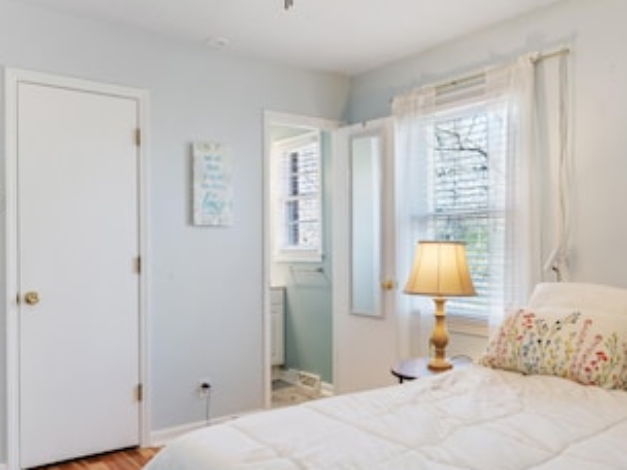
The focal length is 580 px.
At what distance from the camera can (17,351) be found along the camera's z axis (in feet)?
10.1

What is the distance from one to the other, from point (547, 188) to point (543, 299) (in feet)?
2.36

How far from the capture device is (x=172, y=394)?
3527 mm

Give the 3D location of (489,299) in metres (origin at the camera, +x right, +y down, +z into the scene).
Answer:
(1.00, 0.37, 3.19)

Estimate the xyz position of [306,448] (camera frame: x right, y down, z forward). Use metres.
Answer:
(-0.01, 0.51, 1.38)

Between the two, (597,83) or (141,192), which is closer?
(597,83)

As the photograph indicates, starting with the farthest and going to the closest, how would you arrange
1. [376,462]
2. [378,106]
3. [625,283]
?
1. [378,106]
2. [625,283]
3. [376,462]

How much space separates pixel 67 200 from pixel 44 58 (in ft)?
2.43

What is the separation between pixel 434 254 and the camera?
9.67 ft

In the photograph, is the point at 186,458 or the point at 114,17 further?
the point at 114,17

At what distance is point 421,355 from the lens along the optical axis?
3.49 meters

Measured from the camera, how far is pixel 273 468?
4.17ft

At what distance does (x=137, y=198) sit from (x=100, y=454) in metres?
1.45

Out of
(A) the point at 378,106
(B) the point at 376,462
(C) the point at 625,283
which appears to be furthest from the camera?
(A) the point at 378,106

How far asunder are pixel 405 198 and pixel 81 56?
1.99 metres

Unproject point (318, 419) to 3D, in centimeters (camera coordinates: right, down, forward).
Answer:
(2, 52, 161)

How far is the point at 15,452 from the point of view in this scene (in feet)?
9.92

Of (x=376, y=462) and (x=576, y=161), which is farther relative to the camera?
(x=576, y=161)

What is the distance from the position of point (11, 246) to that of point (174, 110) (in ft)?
3.86

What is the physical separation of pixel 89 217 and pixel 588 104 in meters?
2.65

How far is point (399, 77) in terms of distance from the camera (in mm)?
3865

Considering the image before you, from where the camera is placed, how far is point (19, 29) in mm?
3133

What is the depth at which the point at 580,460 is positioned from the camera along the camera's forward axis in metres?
1.24
